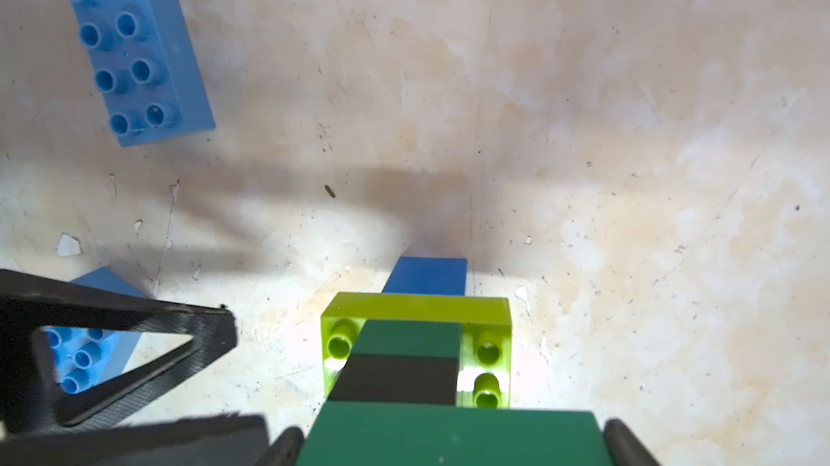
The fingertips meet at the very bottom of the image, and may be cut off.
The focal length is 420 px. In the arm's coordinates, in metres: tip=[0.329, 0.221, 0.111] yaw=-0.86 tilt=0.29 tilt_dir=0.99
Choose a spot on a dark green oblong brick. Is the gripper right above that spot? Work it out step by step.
Dark green oblong brick: pixel (454, 451)
Spot straight below the gripper: (451, 449)
Error right in the picture ≈ 0.001 m
Error up in the picture ≈ 0.007 m
Picture right, in the arm's axes = (cos(yaw), sin(yaw)) = (cos(-0.86), sin(-0.86)) = (0.652, -0.758)
Picture up, in the arm's axes = (-sin(yaw), cos(yaw)) = (0.758, 0.652)
Move = error right × picture right + error up × picture up = 0.001 × (0.652, -0.758) + 0.007 × (0.758, 0.652) = (0.006, 0.004) m
Goal = tip + move = (0.329, 0.221) + (0.006, 0.004) = (0.335, 0.225) m
Distance to move = √(0.006² + 0.004²) = 0.007 m
Lined up (within 0.02 m)? 0.007 < 0.02, so yes
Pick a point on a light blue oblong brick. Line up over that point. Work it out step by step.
Light blue oblong brick: pixel (136, 51)
Spot straight below the gripper: (451, 449)
Error right in the picture ≈ -0.132 m
Error up in the picture ≈ 0.093 m
Picture right, in the arm's axes = (cos(yaw), sin(yaw)) = (cos(-0.86), sin(-0.86)) = (0.652, -0.758)
Picture up, in the arm's axes = (-sin(yaw), cos(yaw)) = (0.758, 0.652)
Move = error right × picture right + error up × picture up = -0.132 × (0.652, -0.758) + 0.093 × (0.758, 0.652) = (-0.016, 0.161) m
Goal = tip + move = (0.329, 0.221) + (-0.016, 0.161) = (0.313, 0.382) m
Distance to move = √((-0.016)² + 0.161²) = 0.162 m
Lined up to begin with (within 0.02 m)? 0.162 ≥ 0.02, so no
